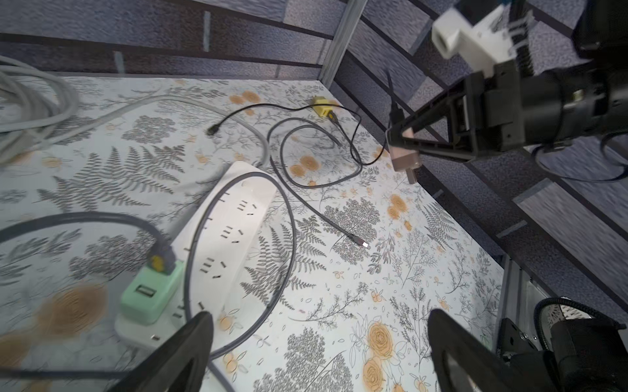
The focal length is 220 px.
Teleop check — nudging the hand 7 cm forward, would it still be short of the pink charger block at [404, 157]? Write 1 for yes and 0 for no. 1
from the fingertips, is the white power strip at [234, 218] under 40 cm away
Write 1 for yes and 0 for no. 1
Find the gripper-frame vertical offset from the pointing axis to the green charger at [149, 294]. 4.6 cm down
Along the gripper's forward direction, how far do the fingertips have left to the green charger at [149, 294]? 5.1 cm
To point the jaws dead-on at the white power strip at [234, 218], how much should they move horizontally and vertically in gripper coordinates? 10.3 cm to the left and 6.1 cm down
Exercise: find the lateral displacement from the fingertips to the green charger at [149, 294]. 12.3 cm to the left
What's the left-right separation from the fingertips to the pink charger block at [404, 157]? 9.4 cm to the right
